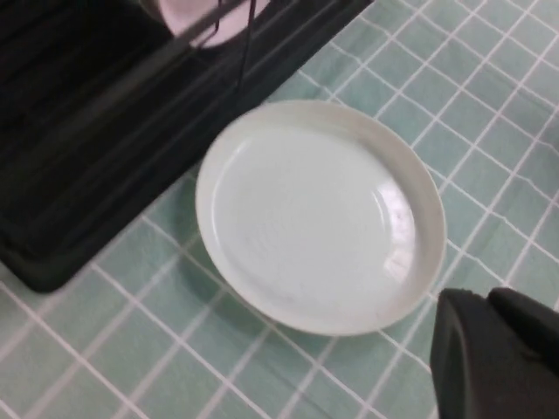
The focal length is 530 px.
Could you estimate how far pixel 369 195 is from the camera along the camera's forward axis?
41.3cm

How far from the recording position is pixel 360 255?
0.391 m

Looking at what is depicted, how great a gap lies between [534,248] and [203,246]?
0.827ft

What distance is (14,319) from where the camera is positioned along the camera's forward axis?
343 mm

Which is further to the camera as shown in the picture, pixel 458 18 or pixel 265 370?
pixel 458 18

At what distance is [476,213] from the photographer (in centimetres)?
42.0

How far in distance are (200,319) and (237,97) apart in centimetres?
18.1

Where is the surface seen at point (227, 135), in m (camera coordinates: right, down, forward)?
(-0.035, -0.062, 0.402)

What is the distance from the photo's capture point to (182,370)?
34.3cm

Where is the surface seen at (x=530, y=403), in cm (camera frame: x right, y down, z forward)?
(3.2, 2.3, 6.7)

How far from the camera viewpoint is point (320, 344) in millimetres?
359

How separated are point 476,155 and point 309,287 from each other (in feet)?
0.619

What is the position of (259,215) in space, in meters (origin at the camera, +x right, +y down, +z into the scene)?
(-0.011, -0.001, 0.397)

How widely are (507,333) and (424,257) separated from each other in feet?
1.014

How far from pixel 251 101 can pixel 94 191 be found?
15.0cm

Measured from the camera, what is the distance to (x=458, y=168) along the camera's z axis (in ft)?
1.437

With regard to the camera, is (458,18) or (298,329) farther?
(458,18)

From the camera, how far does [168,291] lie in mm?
362

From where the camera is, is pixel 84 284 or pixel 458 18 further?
pixel 458 18

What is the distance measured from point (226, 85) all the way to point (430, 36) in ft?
0.687

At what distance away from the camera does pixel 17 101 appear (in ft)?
1.291
